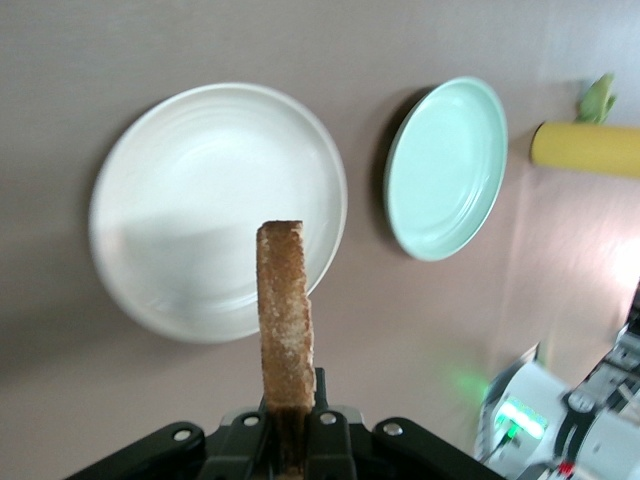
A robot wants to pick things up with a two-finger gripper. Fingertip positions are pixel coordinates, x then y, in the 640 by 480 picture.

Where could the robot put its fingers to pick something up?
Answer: [[368, 194], [410, 195]]

